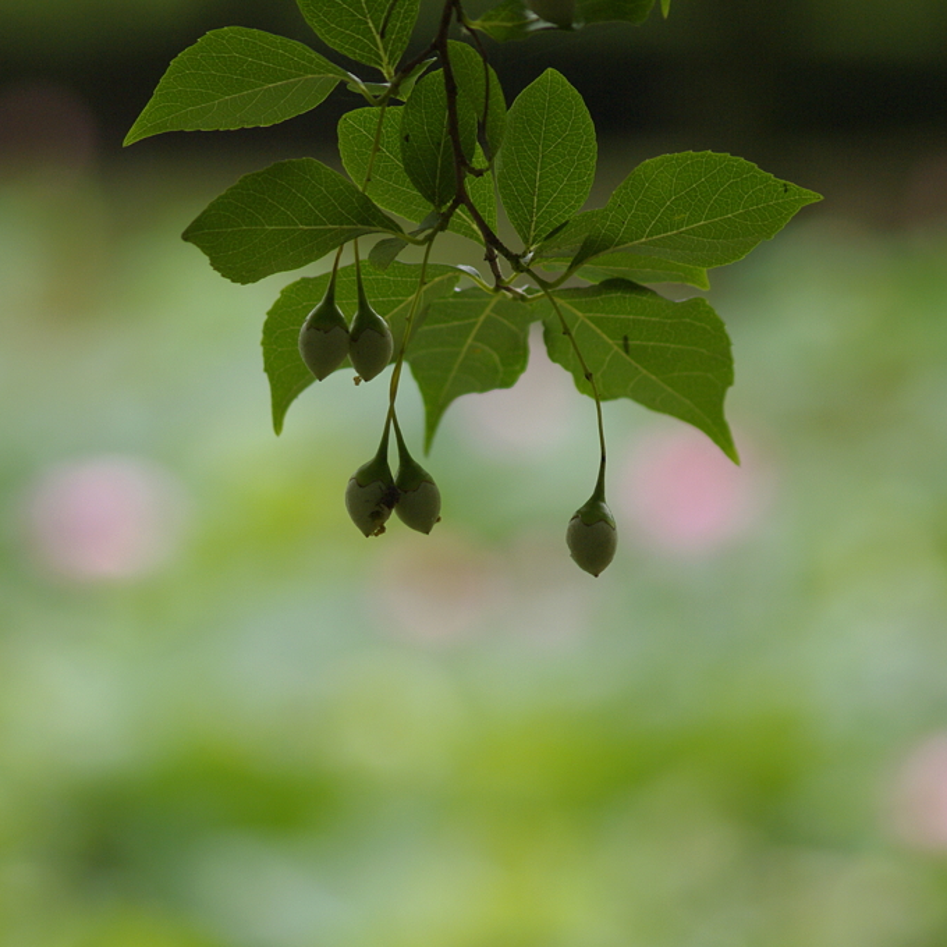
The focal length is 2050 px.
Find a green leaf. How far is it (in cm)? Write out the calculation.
Pixel: (684, 212)
Edges: (545, 243), (815, 194)
Apparent span = √((815 − 545)² + (243 − 194)²) = 274 px
Physical span ≈ 5.0 cm
Distance from the camera = focal length × physical span / apparent span = 2050 × 5.0 / 274 = 37.4 cm
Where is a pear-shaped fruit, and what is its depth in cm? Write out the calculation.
Pixel: (369, 339)
Edges: (361, 268), (372, 378)
Apparent span = √((372 − 361)² + (378 − 268)²) = 111 px
Physical span ≈ 2.0 cm
Distance from the camera = focal length × physical span / apparent span = 2050 × 2.0 / 111 = 36.9 cm
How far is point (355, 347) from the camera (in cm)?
36.0
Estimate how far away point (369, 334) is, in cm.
35.9
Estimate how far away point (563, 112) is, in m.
0.37
